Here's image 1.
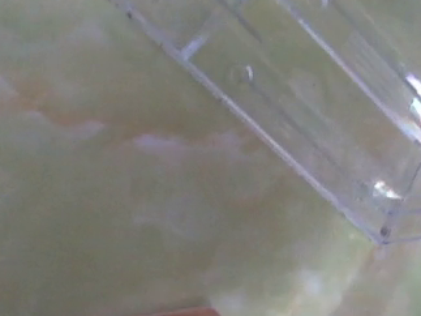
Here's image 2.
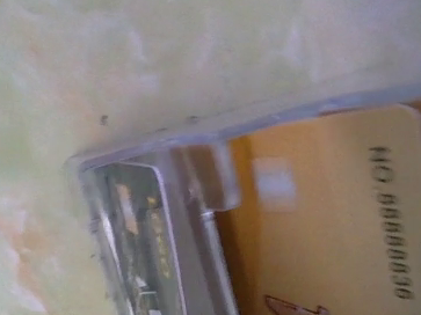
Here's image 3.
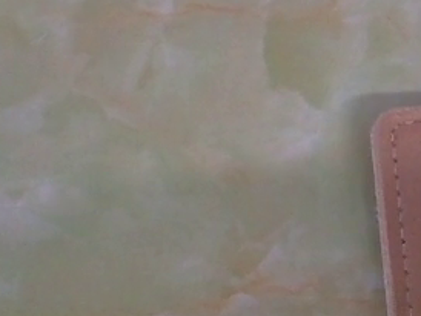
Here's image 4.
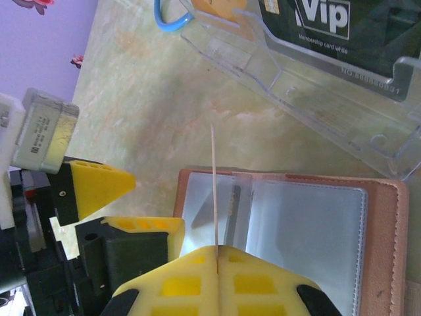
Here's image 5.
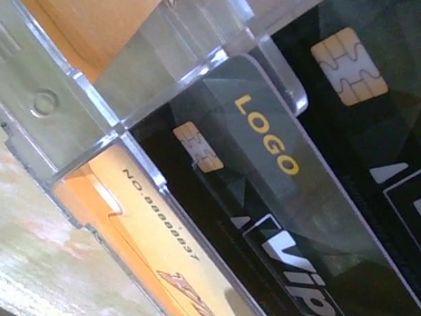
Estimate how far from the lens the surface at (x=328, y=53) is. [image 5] Roughly 6.3 cm.
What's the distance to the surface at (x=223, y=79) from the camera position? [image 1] Roughly 16.6 cm.
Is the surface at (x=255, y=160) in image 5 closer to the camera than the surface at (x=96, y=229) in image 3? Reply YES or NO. YES.
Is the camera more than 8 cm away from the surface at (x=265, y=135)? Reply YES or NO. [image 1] YES.
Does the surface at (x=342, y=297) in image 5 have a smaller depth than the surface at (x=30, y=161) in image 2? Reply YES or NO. YES.
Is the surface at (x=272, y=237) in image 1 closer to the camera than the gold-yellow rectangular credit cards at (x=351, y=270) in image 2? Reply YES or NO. NO.
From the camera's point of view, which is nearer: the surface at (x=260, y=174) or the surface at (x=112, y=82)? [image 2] The surface at (x=260, y=174).
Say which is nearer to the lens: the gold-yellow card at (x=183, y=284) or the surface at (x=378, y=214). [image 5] The surface at (x=378, y=214).
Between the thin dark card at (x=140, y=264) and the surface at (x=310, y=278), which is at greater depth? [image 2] The thin dark card at (x=140, y=264).
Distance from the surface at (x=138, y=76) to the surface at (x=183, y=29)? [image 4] Roughly 9.7 cm.
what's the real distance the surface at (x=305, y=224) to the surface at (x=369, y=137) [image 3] Roughly 2.2 cm.
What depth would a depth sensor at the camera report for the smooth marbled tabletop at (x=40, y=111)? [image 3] Roughly 12.3 cm.
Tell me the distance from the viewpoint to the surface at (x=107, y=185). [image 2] Roughly 12.4 cm.
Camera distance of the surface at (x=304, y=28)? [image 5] Roughly 6.3 cm.
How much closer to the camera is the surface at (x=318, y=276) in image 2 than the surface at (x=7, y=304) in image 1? 5.2 cm.
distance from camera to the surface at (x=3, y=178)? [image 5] Roughly 12.9 cm.
